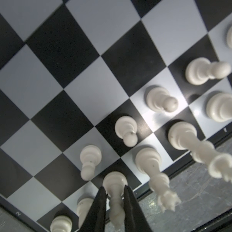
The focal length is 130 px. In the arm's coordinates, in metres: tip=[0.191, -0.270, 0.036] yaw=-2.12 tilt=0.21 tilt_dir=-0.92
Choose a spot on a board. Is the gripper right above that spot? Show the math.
Board: at (43, 84)
Spot straight below the gripper: (114, 193)
Error right in the image ~ -0.045 m
Error up in the image ~ 0.071 m
Image right, in the arm's axes = (cos(yaw), sin(yaw)) = (cos(-2.12), sin(-2.12)) = (-0.522, -0.853)
Image up, in the arm's axes = (-sin(yaw), cos(yaw)) = (0.853, -0.522)
Move = error right * image right + error up * image up = -0.045 * (-0.522, -0.853) + 0.071 * (0.853, -0.522) = (0.084, 0.001) m
Target = tip + move = (0.191, -0.270) + (0.084, 0.001) = (0.275, -0.269) m
Distance to move = sqrt(0.084**2 + 0.001**2) = 0.084 m
Lined up (within 0.02 m)? 0.084 >= 0.02, so no
